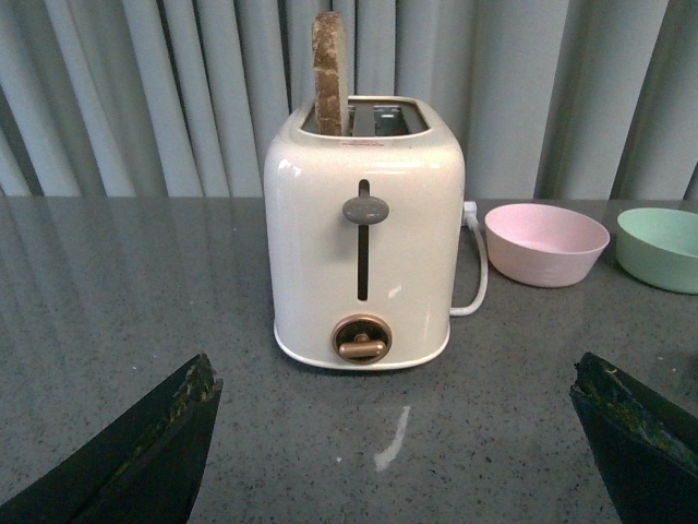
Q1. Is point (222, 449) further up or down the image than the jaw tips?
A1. down

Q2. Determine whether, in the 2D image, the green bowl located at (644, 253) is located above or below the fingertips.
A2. above

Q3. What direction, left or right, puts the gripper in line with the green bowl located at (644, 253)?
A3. right

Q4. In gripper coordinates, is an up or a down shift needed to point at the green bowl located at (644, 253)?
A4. down

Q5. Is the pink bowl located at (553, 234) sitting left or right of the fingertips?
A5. right

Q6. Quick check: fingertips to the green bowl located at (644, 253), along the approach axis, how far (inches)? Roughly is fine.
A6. ~11 in

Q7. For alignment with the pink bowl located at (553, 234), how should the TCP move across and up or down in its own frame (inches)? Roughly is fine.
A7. right: 9 in / down: 5 in

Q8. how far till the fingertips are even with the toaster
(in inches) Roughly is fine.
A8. ~5 in

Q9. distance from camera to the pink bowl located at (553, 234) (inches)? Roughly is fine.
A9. ~19 in

